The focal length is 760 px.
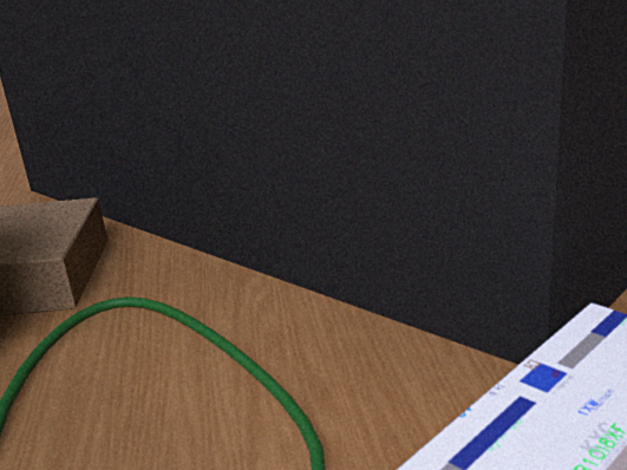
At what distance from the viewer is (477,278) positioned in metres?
0.313

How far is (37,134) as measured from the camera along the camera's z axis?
0.525 m

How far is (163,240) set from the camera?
0.464 metres

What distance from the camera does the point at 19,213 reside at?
44.3 cm

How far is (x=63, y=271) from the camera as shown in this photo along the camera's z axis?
38.6 cm

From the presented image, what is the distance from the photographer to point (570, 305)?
12.23 inches

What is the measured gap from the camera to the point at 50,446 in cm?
29.7

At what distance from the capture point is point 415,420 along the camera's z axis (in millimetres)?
288
